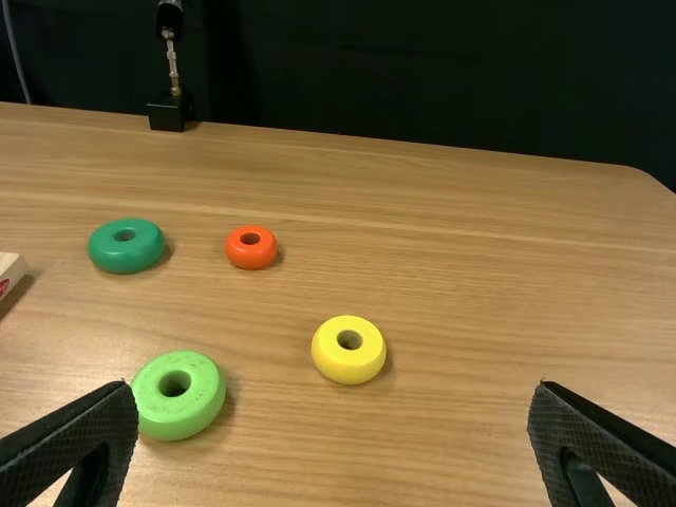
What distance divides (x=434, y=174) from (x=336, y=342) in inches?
12.85

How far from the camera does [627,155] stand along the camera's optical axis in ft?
2.21

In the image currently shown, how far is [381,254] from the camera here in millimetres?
379

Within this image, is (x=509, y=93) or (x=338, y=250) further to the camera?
(x=509, y=93)

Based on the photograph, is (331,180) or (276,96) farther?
(276,96)

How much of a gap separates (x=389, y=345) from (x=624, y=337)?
0.19 metres

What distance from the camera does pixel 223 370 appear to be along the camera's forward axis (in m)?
0.27

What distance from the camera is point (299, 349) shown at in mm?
283

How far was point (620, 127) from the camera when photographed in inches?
25.61

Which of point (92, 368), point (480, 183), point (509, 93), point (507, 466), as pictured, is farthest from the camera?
point (509, 93)

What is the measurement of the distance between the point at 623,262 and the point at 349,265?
27.9 centimetres

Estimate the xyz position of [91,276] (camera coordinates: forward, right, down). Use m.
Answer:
(0.322, -0.190, 0.016)

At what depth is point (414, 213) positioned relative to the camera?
441mm

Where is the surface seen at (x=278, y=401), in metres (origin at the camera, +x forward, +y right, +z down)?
(0.250, -0.032, 0.089)

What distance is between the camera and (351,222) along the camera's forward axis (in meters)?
0.42

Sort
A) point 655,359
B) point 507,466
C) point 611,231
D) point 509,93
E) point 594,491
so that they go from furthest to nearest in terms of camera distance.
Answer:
point 509,93 > point 611,231 > point 655,359 > point 507,466 > point 594,491

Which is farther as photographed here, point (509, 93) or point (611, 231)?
point (509, 93)

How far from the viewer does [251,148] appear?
1.758ft

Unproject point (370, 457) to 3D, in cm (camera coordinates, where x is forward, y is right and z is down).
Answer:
(22.8, 2.2, 11.3)

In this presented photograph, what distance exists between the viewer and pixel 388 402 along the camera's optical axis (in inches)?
10.11

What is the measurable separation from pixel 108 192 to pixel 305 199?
20.4 cm

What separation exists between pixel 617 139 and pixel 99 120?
31.28 inches

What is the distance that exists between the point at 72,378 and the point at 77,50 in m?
0.61
